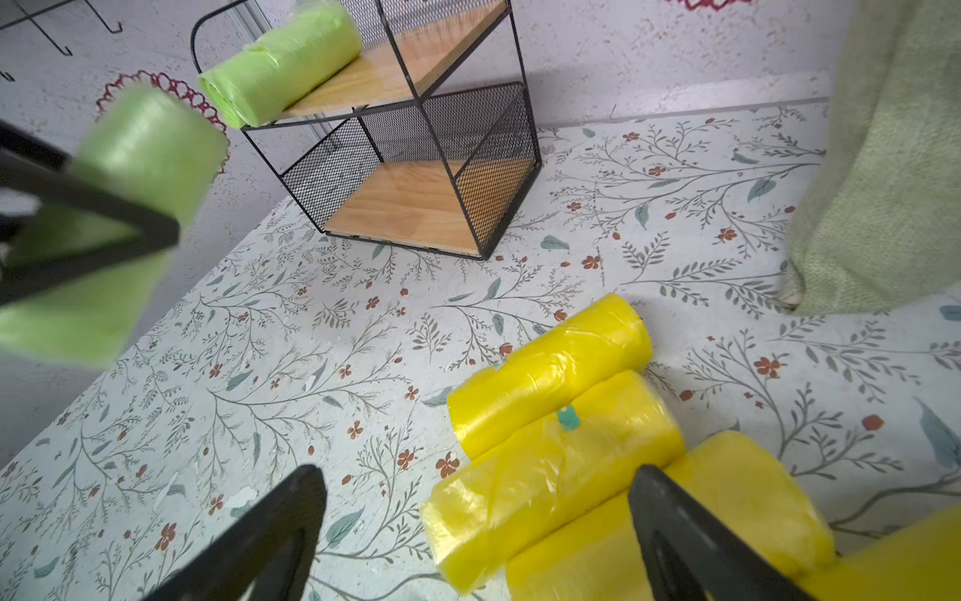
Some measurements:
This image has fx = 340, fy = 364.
Of the green roll at (262, 80) and the outermost yellow roll at (598, 345), is the green roll at (262, 80) the one that isn't nearer the camera?
Yes.
If the gripper ignored the item closer to the image's bottom edge, which of the green roll at (262, 80) or the outermost yellow roll at (598, 345) would it pick?
The green roll.
To make space for a caption beside the green roll at (262, 80), away from the outermost yellow roll at (598, 345), should the image be padded on the left or right edge?
Left.
Tap the green roll at (262, 80) on its right side, camera view. Does the green roll at (262, 80) end up closer or farther, relative to the outermost yellow roll at (598, 345)?
Farther.
